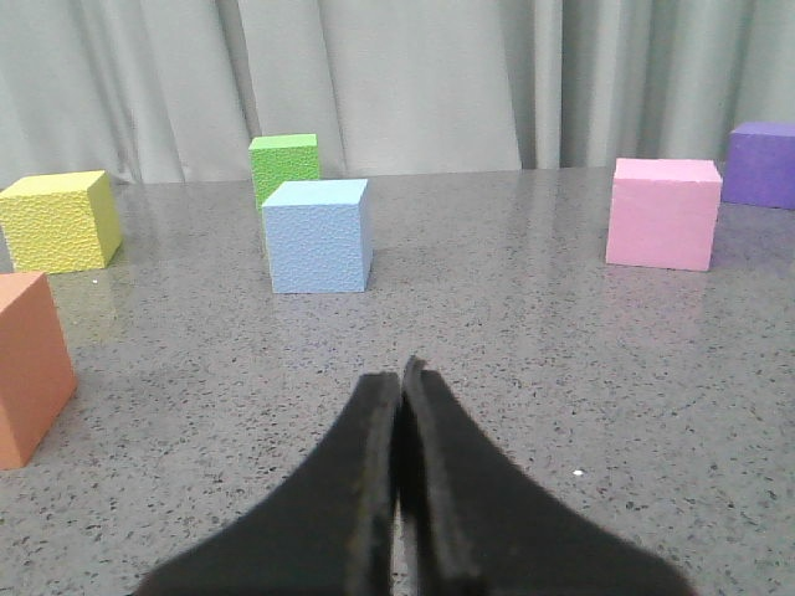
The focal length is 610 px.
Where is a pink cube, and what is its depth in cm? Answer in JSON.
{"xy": [666, 199], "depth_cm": 38.6}
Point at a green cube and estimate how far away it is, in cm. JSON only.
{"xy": [282, 158], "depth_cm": 54.9}
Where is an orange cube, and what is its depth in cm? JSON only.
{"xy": [37, 375], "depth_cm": 26.6}
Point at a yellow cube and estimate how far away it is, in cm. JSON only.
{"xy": [59, 220], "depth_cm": 43.3}
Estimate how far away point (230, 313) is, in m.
0.372
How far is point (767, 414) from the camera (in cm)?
25.6
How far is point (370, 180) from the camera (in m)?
0.666
